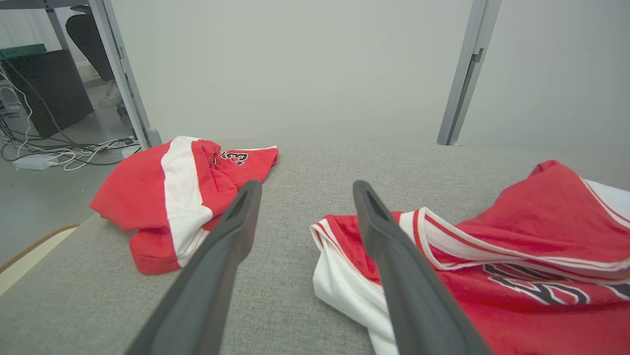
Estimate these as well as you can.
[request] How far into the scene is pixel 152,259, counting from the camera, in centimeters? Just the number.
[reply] 20.8
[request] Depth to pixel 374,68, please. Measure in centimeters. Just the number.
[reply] 65.1
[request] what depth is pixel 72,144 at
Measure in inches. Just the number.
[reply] 50.7
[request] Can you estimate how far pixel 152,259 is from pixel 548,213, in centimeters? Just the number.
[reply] 35.2
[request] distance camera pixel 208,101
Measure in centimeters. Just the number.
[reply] 78.4
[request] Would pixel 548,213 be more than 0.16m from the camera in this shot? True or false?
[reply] True
